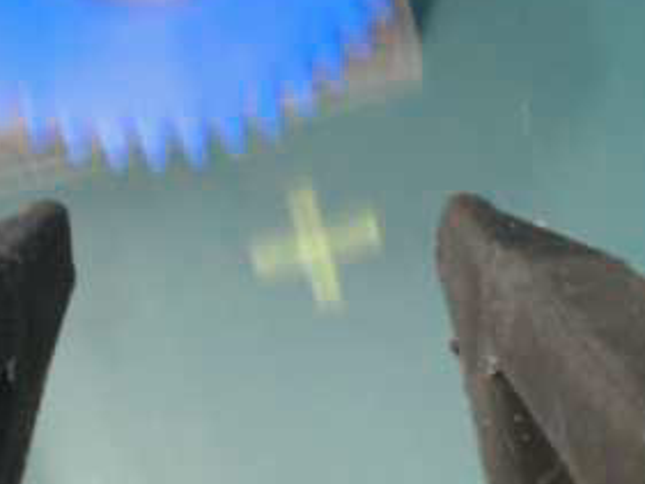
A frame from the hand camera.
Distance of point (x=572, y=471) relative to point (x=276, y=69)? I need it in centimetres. 12.5 centimetres
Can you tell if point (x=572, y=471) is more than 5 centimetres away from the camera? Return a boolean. true
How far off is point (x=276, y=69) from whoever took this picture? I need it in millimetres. 224 millimetres
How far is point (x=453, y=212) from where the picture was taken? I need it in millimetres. 148 millimetres
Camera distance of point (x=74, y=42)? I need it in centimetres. 22.2 centimetres
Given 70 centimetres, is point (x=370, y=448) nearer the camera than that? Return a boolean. true
